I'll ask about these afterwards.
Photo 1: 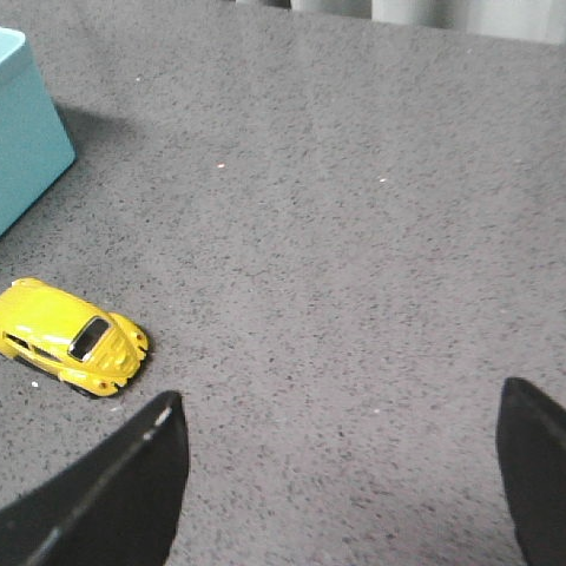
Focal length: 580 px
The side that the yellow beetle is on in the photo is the left.
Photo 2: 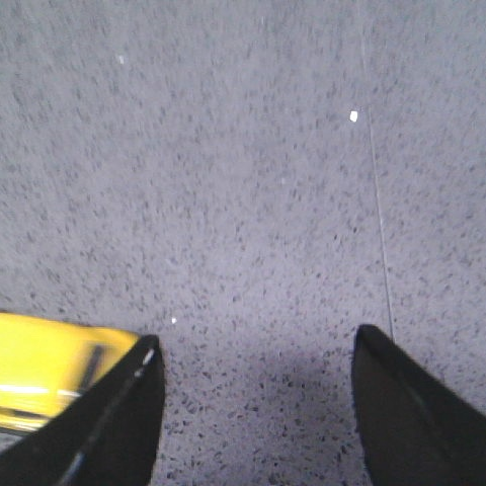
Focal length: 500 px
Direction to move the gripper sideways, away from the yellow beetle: right.
